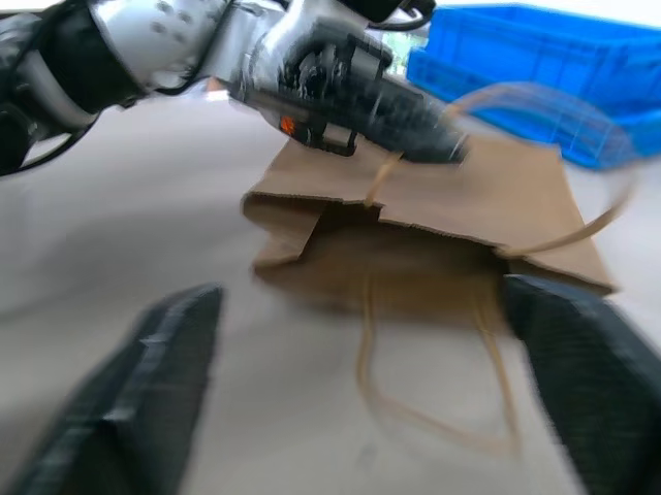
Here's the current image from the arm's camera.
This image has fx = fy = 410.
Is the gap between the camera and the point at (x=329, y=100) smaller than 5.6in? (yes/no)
No.

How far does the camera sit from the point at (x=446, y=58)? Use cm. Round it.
67

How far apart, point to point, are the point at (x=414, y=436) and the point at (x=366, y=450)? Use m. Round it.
0.02

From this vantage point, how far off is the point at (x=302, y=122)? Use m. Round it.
0.21

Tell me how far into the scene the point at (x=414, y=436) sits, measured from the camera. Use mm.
180

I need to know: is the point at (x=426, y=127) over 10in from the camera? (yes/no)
No.

